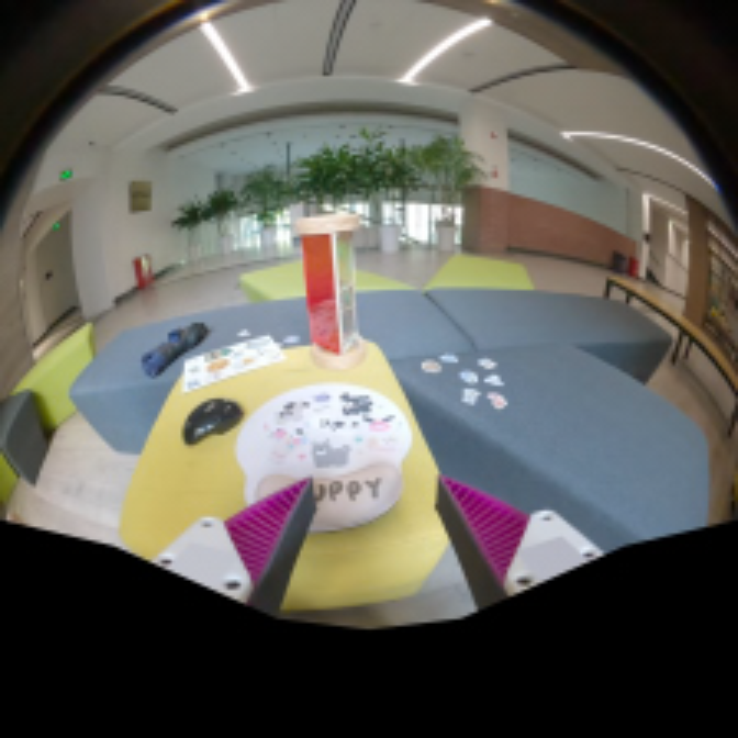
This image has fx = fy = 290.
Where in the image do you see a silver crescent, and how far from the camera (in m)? I don't see a silver crescent.
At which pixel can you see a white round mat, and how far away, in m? (331, 439), 0.35 m
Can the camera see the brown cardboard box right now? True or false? false
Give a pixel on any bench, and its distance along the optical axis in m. (561, 446), 0.37 m
